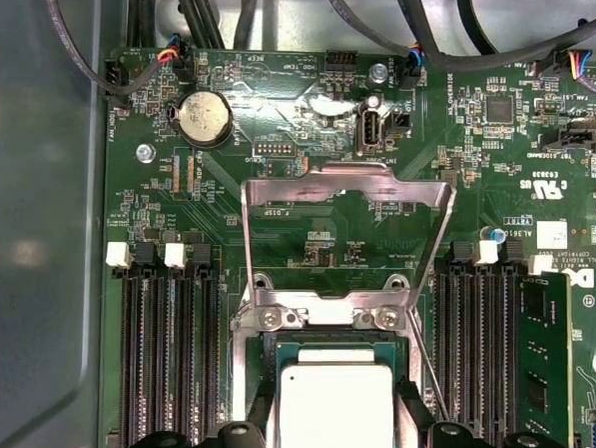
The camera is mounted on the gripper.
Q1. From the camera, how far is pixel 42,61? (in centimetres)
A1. About 12cm from the camera.

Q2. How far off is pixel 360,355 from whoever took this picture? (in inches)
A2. Estimated at 6in.

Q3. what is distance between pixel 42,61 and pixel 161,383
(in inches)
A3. Somewhere around 5in.

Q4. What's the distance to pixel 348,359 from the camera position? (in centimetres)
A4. Around 14cm.

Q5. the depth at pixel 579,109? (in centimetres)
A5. 17cm from the camera.

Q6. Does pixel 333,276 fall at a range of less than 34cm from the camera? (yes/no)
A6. Yes.

